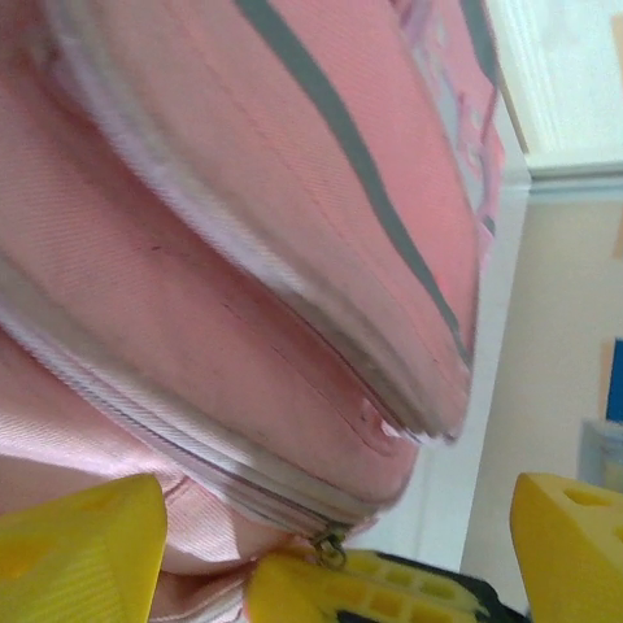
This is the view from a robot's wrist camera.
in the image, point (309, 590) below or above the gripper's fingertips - below
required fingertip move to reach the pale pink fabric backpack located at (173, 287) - 38 mm left, 25 mm up and 39 mm forward
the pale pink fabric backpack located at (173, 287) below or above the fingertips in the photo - above
